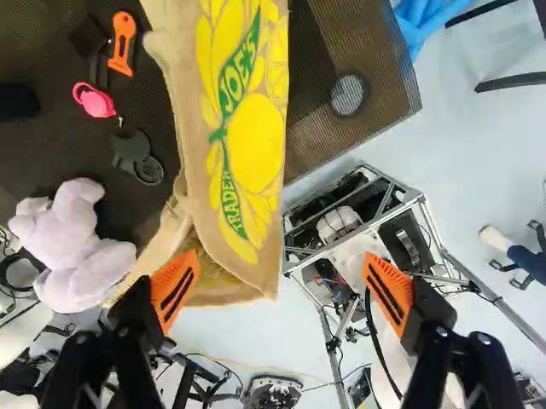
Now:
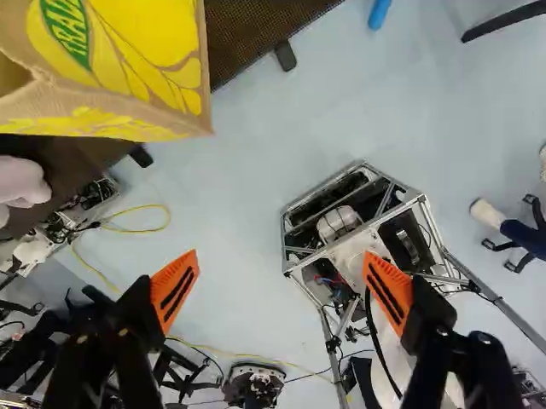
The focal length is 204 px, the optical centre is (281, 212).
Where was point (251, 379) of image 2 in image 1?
[270, 390]
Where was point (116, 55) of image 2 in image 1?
[251, 209]
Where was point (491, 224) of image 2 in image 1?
[499, 248]
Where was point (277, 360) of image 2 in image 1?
[295, 372]
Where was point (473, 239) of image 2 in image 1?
[482, 260]
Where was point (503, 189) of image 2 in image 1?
[510, 216]
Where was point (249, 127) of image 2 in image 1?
hidden
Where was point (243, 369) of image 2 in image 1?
[263, 381]
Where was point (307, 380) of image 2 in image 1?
[322, 389]
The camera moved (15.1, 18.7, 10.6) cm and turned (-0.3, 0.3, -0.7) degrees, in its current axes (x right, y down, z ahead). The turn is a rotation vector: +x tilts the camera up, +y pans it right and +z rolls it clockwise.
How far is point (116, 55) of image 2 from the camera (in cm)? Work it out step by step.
Same point in image 1: (251, 209)
Lens distortion: small
Corrected for the turn = (251, 209) rotated by (0.3, -0.3, 0.7) degrees = (250, 208)
Shift in y = 208 - 55 = 153 px
Pixels from centre = 208 - 212 = -4 px
Depth = (focal length × move down - pixels from centre × move ahead) / shift = (204 × 18.7 - (-4) × 10.6) / 153 = (3814.8 - (-42.4)) / 153 = 3857.2 / 153 = 25.2 cm
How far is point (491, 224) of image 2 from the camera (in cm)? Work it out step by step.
Same point in image 1: (499, 248)
Lens distortion: too large to triangulate
Estimated depth ≈ 129.3 cm
